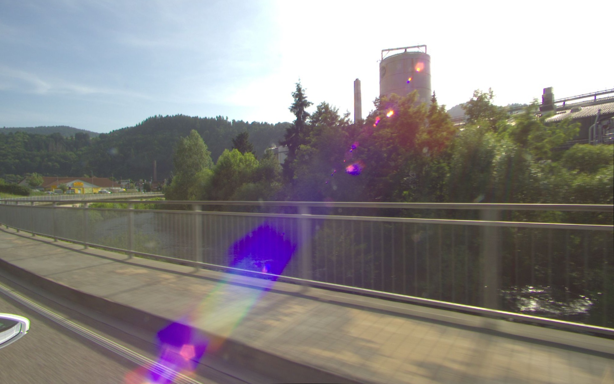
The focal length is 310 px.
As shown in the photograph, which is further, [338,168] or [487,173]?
[338,168]

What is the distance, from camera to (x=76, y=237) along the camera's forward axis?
8507 millimetres

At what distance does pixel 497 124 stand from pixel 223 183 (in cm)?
3127

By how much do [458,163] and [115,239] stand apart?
67.1 feet

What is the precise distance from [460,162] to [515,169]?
3862 millimetres

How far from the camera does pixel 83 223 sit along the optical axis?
814 centimetres

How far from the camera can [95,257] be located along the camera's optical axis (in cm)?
686

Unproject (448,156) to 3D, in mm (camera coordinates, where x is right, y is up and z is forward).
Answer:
(11377, 3192, 25247)

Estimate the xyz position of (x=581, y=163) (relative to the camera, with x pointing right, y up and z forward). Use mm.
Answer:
(15578, 1891, 17821)

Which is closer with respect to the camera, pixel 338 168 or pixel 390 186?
pixel 390 186

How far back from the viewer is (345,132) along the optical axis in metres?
31.3

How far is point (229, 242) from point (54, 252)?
5411mm

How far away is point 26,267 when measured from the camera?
6.16 meters

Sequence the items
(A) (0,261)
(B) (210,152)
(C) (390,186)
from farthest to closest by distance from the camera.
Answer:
(B) (210,152) → (C) (390,186) → (A) (0,261)

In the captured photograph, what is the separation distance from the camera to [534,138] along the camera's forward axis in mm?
21185

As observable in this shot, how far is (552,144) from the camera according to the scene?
769 inches

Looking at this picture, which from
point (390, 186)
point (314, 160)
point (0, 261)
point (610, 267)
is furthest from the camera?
point (314, 160)

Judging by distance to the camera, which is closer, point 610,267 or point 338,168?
point 610,267

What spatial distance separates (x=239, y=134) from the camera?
64.7m

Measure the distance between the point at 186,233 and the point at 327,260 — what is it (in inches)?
639

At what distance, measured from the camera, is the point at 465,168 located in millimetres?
20517

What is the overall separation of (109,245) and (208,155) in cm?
4932

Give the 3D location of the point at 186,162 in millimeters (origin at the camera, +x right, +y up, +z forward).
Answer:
(-20469, 5834, 53213)
